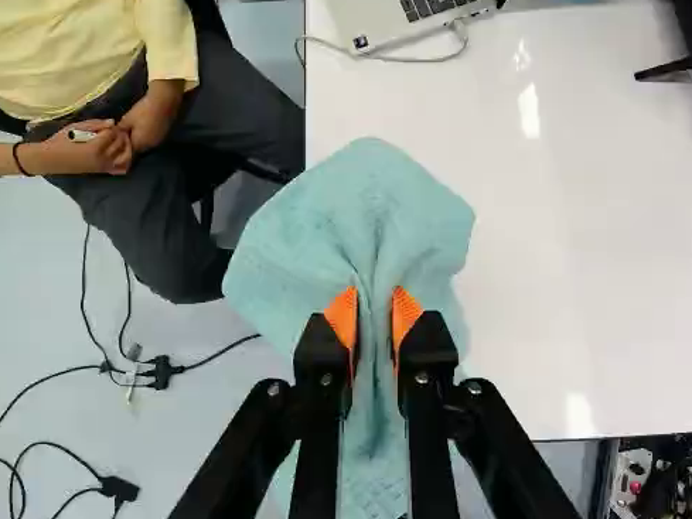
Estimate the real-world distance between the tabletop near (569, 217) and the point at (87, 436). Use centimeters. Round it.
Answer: Approximately 159 centimeters
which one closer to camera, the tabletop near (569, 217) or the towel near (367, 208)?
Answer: The towel
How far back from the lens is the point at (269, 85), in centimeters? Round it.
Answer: Approximately 71 centimeters
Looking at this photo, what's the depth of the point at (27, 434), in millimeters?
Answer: Approximately 1285 millimeters
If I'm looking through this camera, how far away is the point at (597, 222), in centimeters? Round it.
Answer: Approximately 38 centimeters
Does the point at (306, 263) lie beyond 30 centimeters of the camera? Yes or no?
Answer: No
